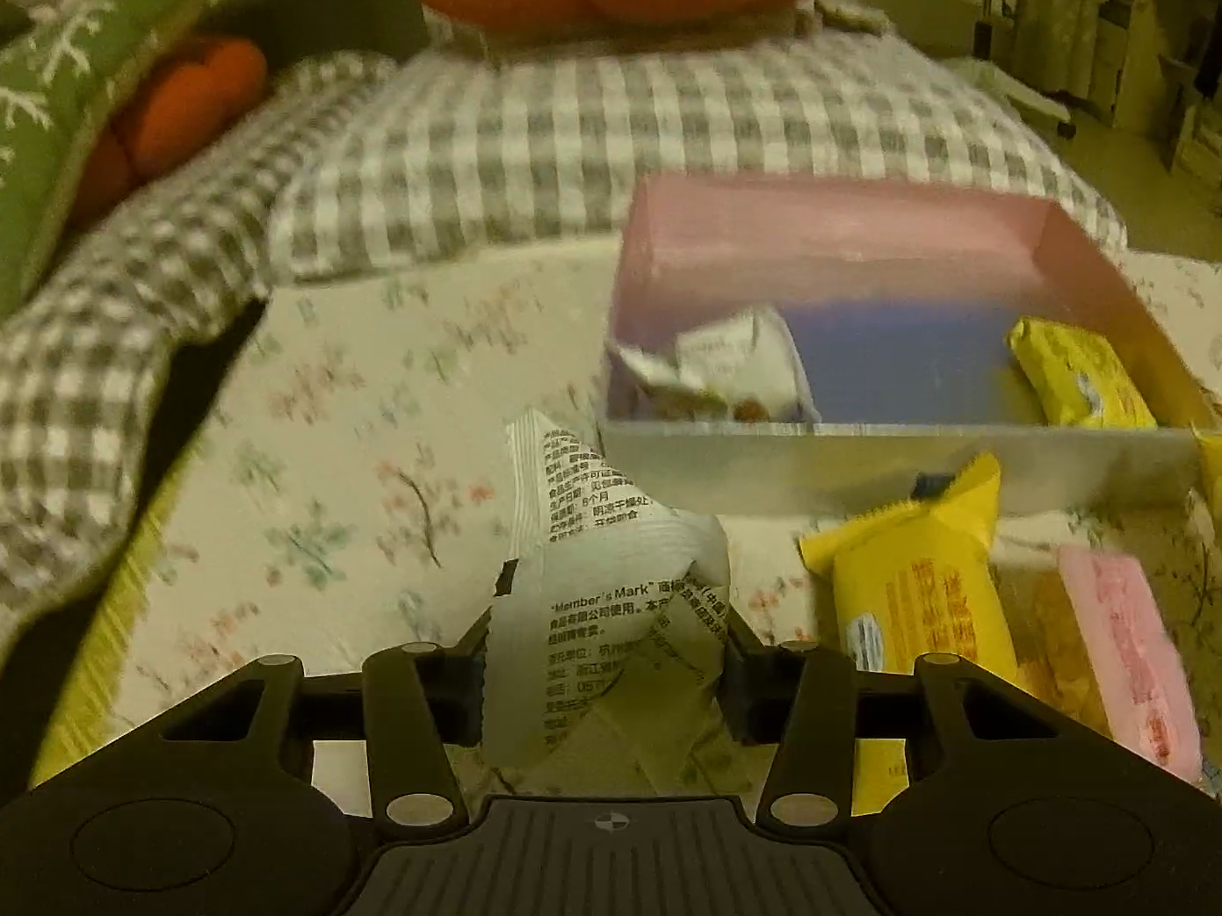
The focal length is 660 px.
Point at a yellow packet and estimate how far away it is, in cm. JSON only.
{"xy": [1078, 375], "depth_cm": 22.4}
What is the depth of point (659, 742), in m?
0.182
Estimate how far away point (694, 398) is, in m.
0.214
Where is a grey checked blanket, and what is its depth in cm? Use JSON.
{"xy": [468, 153], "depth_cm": 34.8}
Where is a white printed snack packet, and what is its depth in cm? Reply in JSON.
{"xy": [610, 621], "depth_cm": 11.8}
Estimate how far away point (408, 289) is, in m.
0.350
